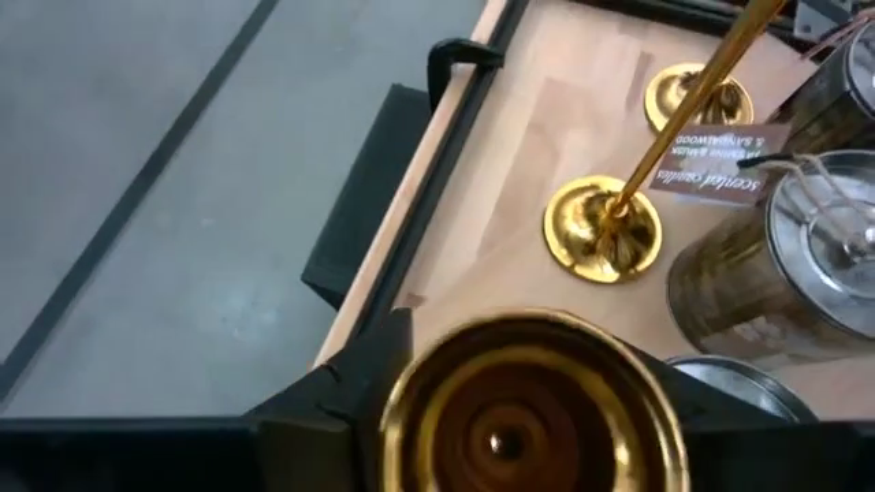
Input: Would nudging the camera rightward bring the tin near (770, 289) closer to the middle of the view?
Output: yes
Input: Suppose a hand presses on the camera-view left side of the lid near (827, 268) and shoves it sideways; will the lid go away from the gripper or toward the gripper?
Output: away from the gripper
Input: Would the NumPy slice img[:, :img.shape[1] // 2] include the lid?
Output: no
